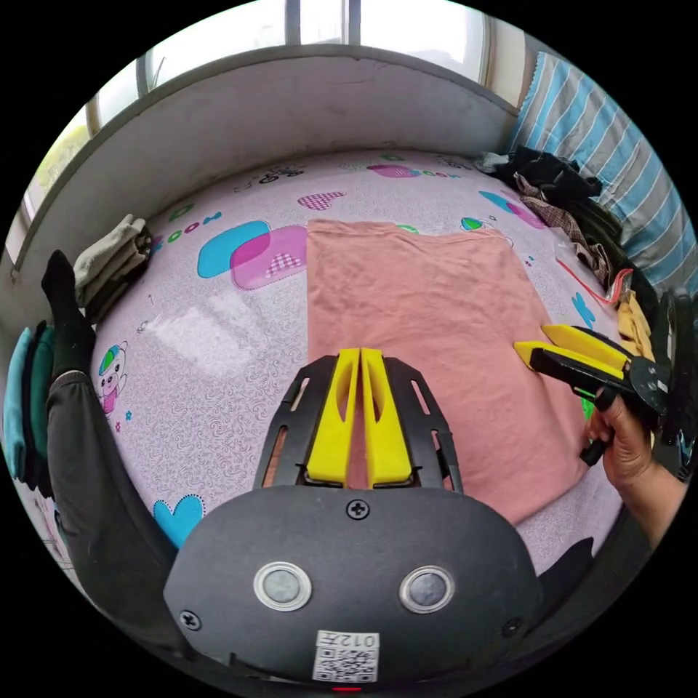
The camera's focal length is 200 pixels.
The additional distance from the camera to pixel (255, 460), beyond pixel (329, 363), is 0.03 meters.
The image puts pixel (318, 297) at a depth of 0.19 meters.
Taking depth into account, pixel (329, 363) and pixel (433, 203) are 0.39 meters apart.
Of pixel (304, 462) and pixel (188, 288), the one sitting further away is pixel (188, 288).
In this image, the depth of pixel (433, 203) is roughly 0.31 meters.
